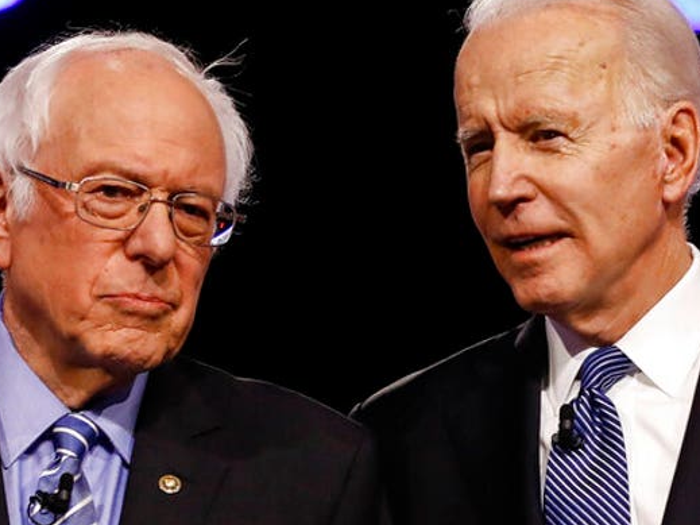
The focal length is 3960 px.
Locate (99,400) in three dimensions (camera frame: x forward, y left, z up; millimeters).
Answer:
(5278, 334, -183)

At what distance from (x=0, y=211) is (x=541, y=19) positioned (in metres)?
0.80

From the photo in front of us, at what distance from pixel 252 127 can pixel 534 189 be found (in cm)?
577

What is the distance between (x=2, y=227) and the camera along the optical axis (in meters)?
5.38

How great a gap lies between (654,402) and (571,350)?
214 mm

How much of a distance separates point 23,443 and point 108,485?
0.42 feet

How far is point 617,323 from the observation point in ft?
18.2

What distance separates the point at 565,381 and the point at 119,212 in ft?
2.66

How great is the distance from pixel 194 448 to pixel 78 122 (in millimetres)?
458

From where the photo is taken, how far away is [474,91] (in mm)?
5572

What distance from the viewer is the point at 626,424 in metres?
5.45

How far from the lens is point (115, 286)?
5.11m

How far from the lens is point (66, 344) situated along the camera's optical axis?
519cm

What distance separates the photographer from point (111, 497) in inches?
202

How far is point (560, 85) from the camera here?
5.42 metres

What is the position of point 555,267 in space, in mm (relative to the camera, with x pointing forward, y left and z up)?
(5419, -280, -7)

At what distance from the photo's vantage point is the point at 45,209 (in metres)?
5.20

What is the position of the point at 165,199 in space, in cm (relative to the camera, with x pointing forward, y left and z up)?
(518, 24, 8)
